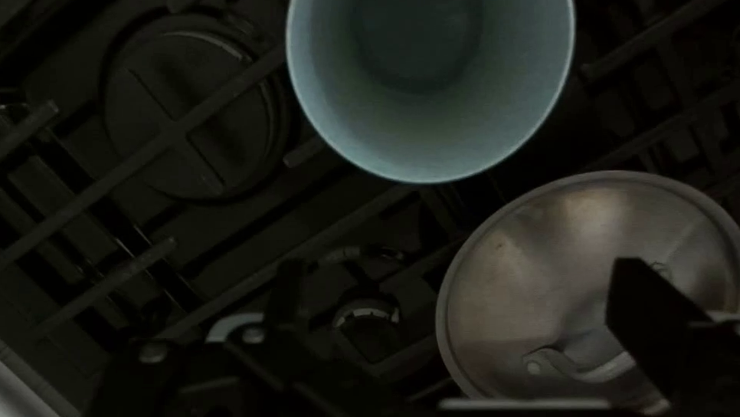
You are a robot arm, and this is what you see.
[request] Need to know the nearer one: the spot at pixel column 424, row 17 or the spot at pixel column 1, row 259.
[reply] spot at pixel column 424, row 17
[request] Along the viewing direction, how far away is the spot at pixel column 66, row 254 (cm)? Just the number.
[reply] 39.5
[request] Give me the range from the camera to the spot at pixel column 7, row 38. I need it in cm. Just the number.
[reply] 34.4
